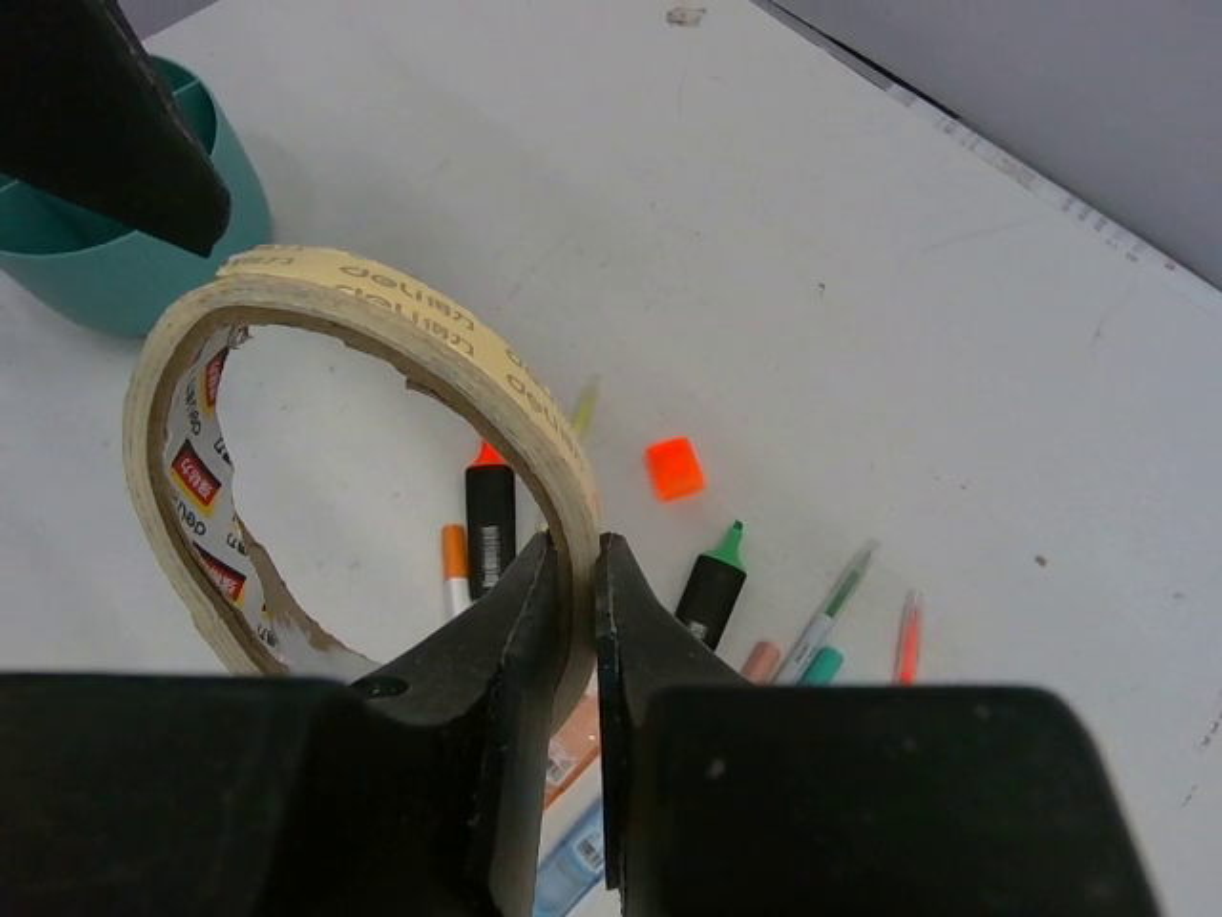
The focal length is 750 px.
[request] Between the tan tape roll near (365, 308) and the orange square near (669, 469), which is nearer the lens?
[reply] the tan tape roll
[request] Hey, how wide's the orange square near (669, 469)? Spell it out.
[reply] twenty-nine millimetres
